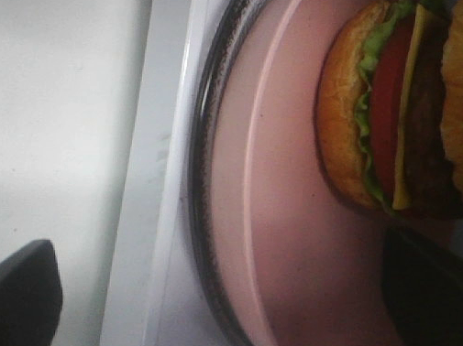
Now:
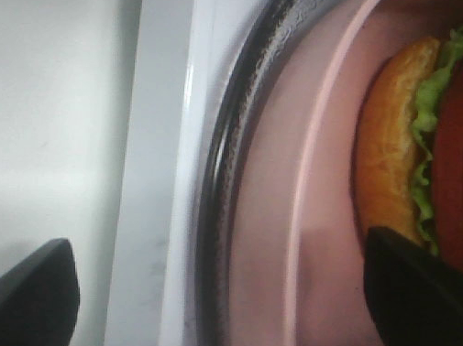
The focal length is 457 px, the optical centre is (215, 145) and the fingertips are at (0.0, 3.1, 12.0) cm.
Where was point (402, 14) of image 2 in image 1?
out of view
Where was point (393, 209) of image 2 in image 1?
[341, 129]
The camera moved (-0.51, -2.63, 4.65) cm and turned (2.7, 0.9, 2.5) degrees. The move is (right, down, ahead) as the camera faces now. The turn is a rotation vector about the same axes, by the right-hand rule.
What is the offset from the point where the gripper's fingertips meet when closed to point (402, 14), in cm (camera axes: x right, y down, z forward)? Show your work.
In image 1: out of view, so can't triangulate
Depth ≈ 17.2 cm
Right of the camera = (x − centre x) × depth / focal length = (402 − 215) × 17.2 / 457 = 7.0 cm
Down from the camera = (y − centre y) × depth / focal length = (14 − 145) × 17.2 / 457 = -4.9 cm
From the fingertips = (right, down, depth) − fingertips = (7.0, -4.9, 17.2) − (0.0, 3.1, 12.0) = (7.0, -8.0, 5.2) cm
Between the fingers? no
